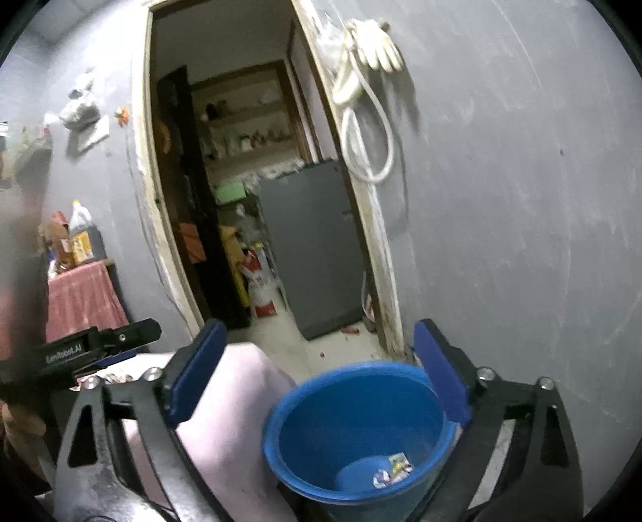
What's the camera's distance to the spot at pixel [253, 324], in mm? 1646 mm.
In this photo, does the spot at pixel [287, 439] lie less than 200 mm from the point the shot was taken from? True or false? False.
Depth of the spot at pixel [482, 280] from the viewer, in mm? 512 mm.
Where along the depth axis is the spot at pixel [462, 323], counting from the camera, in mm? 627 mm.
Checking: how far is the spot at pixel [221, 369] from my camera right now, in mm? 317 mm.
